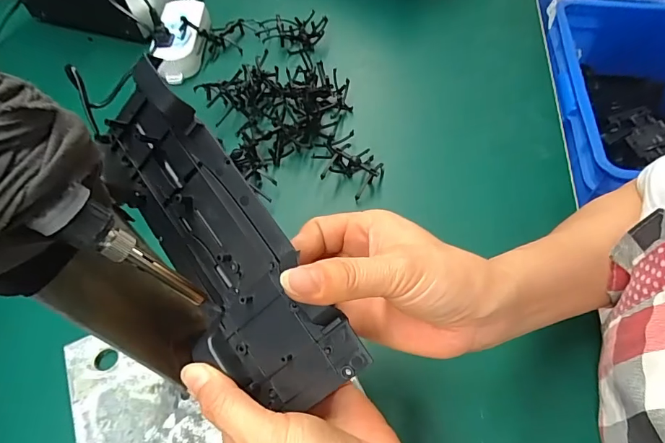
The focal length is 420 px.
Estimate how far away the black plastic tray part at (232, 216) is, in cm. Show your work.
Edges: (115, 117), (320, 405)
Actual span ~ 17.8 cm
Span in the image = sqrt((320 - 115)**2 + (405 - 117)**2) = 354 px
Depth = focal length * actual span / span in the image = 420 * 17.8 / 354 = 21.1 cm
